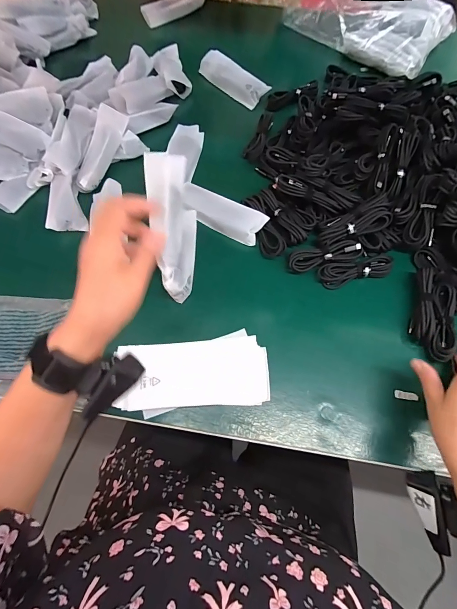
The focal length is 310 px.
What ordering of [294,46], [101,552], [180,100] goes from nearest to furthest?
[101,552] → [180,100] → [294,46]

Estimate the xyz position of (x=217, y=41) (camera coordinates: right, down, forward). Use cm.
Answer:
(-3.0, -71.2, 83.3)

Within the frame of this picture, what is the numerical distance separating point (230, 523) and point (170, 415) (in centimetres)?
17.1

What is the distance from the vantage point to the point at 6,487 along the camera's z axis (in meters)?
0.268

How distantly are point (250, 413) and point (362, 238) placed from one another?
313mm

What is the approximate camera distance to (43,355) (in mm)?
257

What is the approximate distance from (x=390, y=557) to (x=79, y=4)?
1.178 m

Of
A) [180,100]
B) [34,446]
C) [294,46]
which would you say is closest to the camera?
[34,446]

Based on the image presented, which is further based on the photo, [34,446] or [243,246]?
[243,246]

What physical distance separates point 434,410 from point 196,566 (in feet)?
0.896

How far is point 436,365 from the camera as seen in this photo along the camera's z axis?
1.405 feet

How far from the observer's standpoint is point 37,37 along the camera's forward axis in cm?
63.7

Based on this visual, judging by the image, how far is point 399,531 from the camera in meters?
0.442

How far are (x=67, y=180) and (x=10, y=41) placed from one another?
265mm

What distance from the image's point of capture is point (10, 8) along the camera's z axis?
626mm

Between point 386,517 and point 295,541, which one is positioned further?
point 386,517

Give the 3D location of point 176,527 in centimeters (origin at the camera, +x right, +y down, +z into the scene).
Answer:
(-3.9, 16.5, 23.3)

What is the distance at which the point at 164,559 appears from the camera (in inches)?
8.19

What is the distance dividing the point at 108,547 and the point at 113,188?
468 mm

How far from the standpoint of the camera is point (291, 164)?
526mm

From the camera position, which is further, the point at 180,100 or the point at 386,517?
the point at 180,100

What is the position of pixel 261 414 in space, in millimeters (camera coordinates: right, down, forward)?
(42, 139, 399)

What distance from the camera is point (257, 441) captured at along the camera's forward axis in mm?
387
